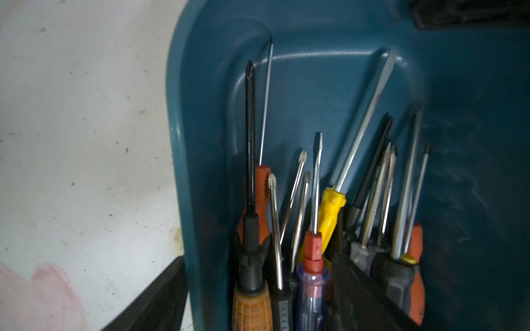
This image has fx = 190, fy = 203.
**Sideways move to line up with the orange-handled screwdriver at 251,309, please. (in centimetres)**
About 0.5 cm to the left, I think.

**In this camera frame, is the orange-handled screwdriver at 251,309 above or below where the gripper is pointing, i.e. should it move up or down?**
The answer is down.

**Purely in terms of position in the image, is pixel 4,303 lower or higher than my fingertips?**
Pixel 4,303 is lower in the image.

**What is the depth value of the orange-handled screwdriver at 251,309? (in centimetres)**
Looks like 8.9 cm.

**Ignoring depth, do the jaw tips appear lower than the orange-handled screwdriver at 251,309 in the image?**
No.

